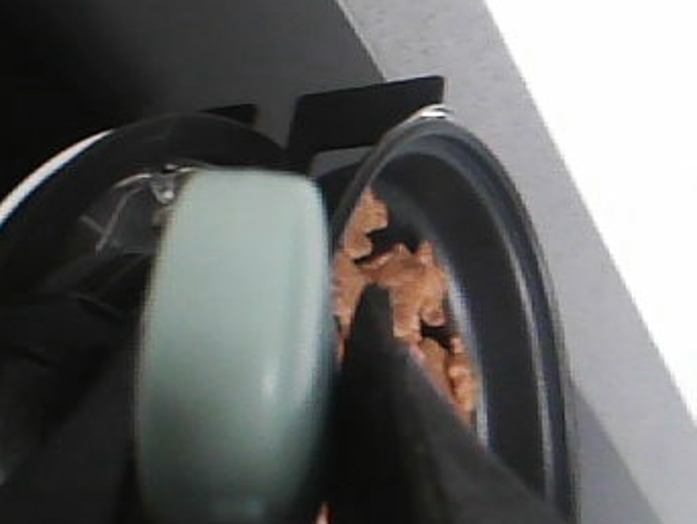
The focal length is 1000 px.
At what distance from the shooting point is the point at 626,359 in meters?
0.63

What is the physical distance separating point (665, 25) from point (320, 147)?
0.26 meters

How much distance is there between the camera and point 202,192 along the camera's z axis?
104mm

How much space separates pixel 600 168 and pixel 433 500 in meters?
0.49

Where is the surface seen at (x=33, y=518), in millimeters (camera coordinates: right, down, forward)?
(-24, 19, 76)

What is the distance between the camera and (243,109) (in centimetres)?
30.5

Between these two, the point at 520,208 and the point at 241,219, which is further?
the point at 520,208

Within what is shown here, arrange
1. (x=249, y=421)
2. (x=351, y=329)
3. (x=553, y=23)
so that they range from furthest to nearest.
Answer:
(x=553, y=23), (x=351, y=329), (x=249, y=421)

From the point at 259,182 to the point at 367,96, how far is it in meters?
0.16

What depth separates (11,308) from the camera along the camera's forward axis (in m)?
0.18

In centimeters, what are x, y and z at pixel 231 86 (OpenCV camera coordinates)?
(-3.6, -5.5, 30.6)

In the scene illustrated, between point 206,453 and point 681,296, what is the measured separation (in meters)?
0.58

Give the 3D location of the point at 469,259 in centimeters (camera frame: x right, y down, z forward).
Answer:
(3.2, -0.1, 27.2)

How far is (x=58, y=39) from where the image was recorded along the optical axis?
9.68 inches

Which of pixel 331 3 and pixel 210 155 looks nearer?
pixel 210 155

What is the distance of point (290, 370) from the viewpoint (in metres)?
0.09

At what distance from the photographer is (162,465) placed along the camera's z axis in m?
0.09

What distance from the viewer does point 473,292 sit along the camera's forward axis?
0.28 metres

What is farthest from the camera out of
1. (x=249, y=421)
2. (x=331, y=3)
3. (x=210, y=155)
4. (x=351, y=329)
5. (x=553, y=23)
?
(x=553, y=23)

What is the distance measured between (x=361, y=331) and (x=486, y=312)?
16.4cm

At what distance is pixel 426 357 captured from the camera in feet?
0.84

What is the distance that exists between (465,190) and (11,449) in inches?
4.87

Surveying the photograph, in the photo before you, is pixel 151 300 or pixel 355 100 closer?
pixel 151 300
